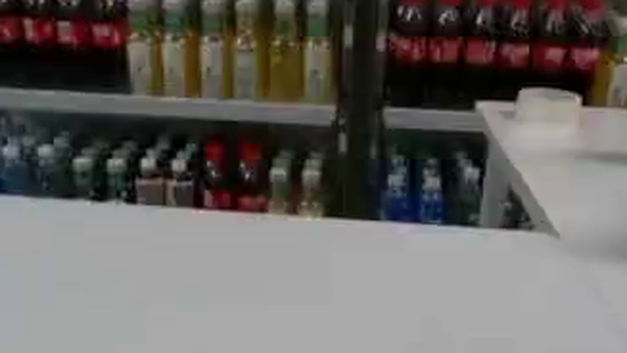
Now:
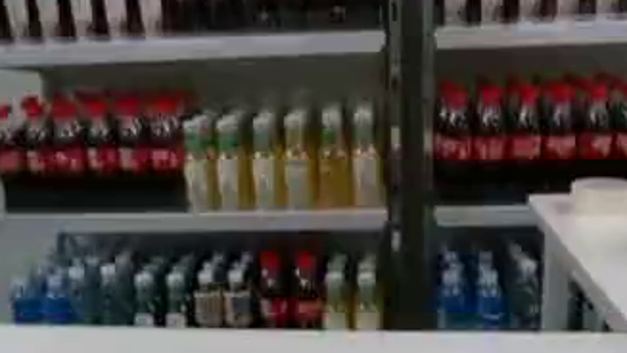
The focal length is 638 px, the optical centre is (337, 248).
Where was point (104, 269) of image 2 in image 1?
[41, 150]
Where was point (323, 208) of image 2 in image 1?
[271, 100]
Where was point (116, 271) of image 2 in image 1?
[53, 153]
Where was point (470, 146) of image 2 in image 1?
[425, 47]
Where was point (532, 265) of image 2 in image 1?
[474, 173]
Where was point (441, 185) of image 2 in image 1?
[392, 86]
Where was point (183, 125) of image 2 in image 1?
[127, 1]
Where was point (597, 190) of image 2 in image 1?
[542, 100]
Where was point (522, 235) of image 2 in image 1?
[467, 141]
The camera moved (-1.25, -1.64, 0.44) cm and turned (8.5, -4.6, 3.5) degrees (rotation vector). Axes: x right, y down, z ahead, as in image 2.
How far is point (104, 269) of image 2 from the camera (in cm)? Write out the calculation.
Same point in image 1: (41, 150)
Lens distortion: small
Without the rotation = (41, 150) rotated by (-8.5, 4.6, -3.5) degrees = (101, 263)
Parallax in y = 263 - 269 = -6 px, too small to triangulate
Depth ≈ 142.5 cm
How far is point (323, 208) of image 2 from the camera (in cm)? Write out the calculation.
Same point in image 1: (271, 100)
Lens distortion: small
Without the rotation = (271, 100) rotated by (-8.5, 4.6, -3.5) degrees = (318, 200)
Parallax in y = 200 - 208 = -8 px, too small to triangulate
Depth ≈ 135.0 cm
